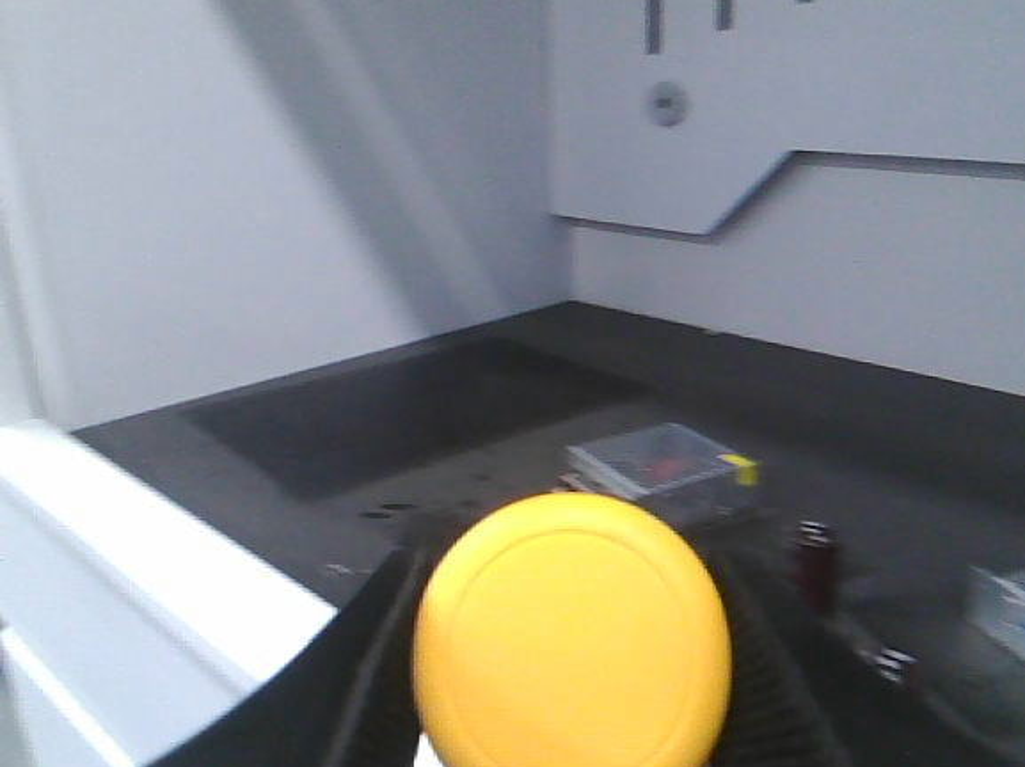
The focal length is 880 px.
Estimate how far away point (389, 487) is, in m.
0.719
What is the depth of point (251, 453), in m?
0.781
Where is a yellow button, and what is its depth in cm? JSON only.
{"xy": [574, 640], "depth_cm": 9.4}
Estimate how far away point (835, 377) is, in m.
0.985
